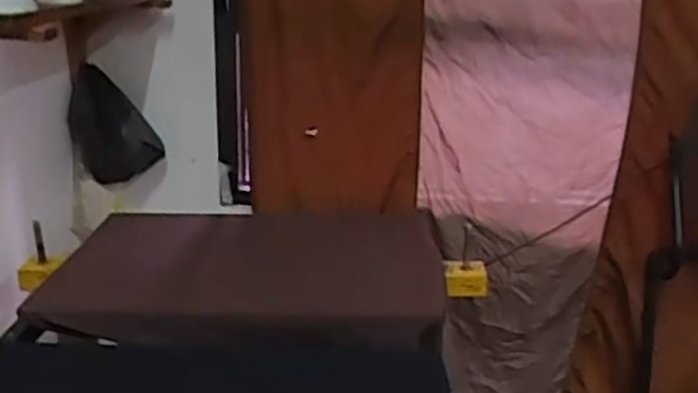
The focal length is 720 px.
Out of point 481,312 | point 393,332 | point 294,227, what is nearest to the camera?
point 393,332

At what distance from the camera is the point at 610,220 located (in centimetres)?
159.6

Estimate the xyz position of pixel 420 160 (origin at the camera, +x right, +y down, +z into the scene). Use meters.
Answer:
(0.163, -0.081, 1.643)

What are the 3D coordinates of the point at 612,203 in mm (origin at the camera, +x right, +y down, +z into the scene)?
(569, 15, 1564)

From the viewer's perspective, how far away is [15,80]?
124.2cm

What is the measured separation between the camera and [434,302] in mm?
1344

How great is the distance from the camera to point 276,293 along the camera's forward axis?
4.226 ft

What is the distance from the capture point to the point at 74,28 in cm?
133.6

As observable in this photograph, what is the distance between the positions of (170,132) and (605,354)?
1137 mm

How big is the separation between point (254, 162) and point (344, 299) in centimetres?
46.5

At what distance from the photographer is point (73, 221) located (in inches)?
62.09

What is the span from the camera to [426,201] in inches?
65.76

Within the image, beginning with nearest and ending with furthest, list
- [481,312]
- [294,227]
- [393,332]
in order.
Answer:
[393,332], [294,227], [481,312]

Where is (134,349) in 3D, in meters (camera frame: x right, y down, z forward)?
(-0.293, 0.209, 0.987)

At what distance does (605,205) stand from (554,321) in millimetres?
302

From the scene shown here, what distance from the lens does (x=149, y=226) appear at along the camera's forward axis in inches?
49.42

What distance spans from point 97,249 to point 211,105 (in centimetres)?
40.2

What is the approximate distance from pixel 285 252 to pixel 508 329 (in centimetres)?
67.5

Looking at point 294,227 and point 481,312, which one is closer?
point 294,227

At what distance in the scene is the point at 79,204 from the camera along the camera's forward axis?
1.56 meters

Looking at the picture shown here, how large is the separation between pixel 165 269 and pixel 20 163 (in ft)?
1.09

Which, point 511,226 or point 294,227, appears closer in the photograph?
point 294,227

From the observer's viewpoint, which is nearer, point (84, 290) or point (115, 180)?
point (84, 290)
